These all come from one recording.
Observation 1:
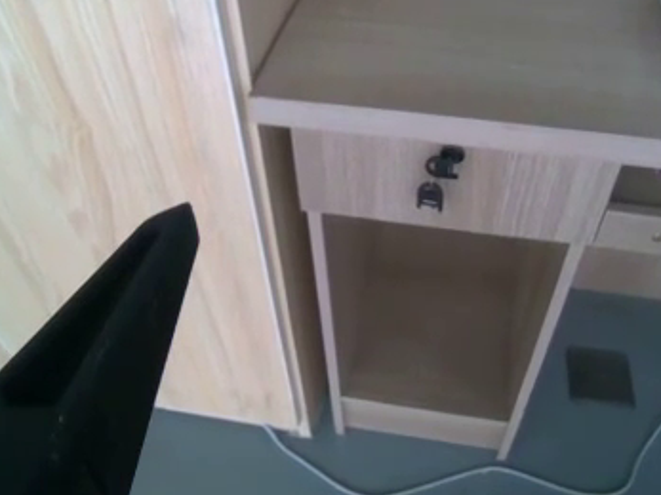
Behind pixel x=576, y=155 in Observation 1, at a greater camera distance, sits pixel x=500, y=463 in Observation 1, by 520 millimetres.
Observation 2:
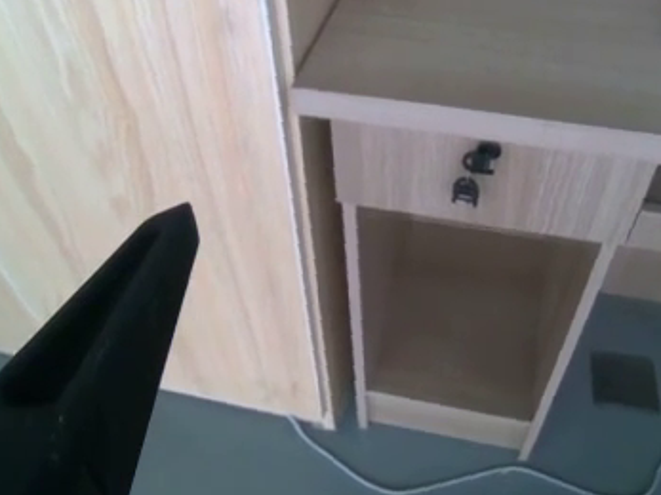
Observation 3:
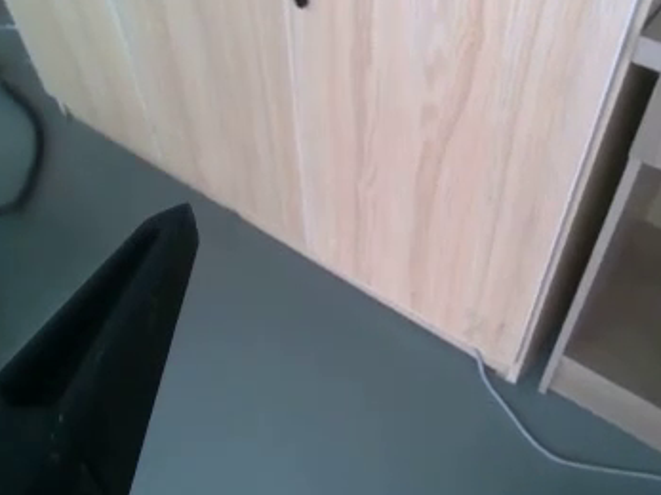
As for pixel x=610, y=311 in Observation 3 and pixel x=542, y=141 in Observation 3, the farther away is pixel x=610, y=311 in Observation 3.
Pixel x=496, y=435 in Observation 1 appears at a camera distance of 991 millimetres.
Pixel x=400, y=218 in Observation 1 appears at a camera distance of 632 millimetres.
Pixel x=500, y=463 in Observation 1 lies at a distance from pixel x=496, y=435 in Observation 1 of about 79 millimetres.
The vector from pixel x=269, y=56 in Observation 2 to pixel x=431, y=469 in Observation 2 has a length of 765 millimetres.
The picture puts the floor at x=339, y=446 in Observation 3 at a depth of 1047 millimetres.
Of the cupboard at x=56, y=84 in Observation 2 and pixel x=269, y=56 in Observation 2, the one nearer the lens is pixel x=269, y=56 in Observation 2.
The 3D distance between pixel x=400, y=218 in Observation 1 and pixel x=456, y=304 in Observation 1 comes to 493 millimetres.
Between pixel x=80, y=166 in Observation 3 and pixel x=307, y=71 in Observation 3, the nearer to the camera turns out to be pixel x=307, y=71 in Observation 3.
